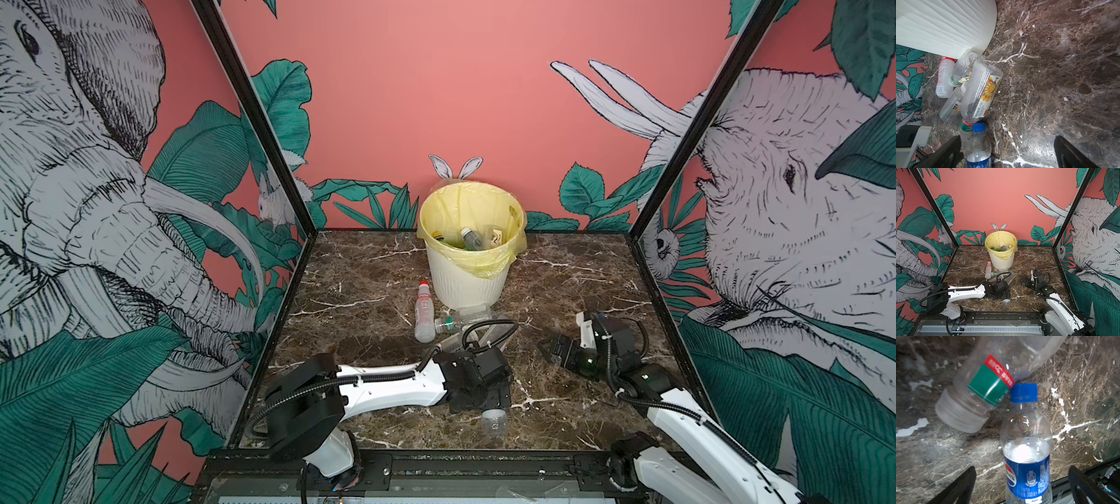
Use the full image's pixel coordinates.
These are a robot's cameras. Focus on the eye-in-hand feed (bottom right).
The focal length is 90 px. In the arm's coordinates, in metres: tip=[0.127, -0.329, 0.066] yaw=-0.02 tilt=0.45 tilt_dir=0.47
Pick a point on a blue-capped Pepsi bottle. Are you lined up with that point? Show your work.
Blue-capped Pepsi bottle: at (1027, 452)
Going straight down, the gripper lands at: (1021, 470)
Gap right in the picture ≈ 0.006 m
Gap up in the picture ≈ 0.019 m
Picture right, in the arm's axes = (cos(yaw), sin(yaw)) = (cos(-0.02), sin(-0.02)) = (1.000, -0.020)
Picture up, in the arm's axes = (-sin(yaw), cos(yaw)) = (0.020, 1.000)
Move = gap right · picture right + gap up · picture up = 0.006 · (1.000, -0.020) + 0.019 · (0.020, 1.000) = (0.006, 0.019) m
Target = tip + move = (0.127, -0.329) + (0.006, 0.019) = (0.133, -0.310) m
Distance to move = √(0.006² + 0.019²) = 0.01992 m
Lined up (within 0.02 m)? 0.01992 < 0.02, so yes
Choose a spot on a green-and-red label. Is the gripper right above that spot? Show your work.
Green-and-red label: at (988, 382)
Going straight down, the gripper lands at: (1021, 470)
Gap right in the picture ≈ -0.025 m
Gap up in the picture ≈ 0.080 m
Picture right, in the arm's axes = (cos(yaw), sin(yaw)) = (cos(-0.02), sin(-0.02)) = (1.000, -0.020)
Picture up, in the arm's axes = (-sin(yaw), cos(yaw)) = (0.020, 1.000)
Move = gap right · picture right + gap up · picture up = -0.025 · (1.000, -0.020) + 0.080 · (0.020, 1.000) = (-0.023, 0.081) m
Target = tip + move = (0.127, -0.329) + (-0.023, 0.081) = (0.104, -0.248) m
Distance to move = √((-0.023)² + 0.081²) = 0.084 m
Lined up (within 0.02 m)? 0.084 ≥ 0.02, so no
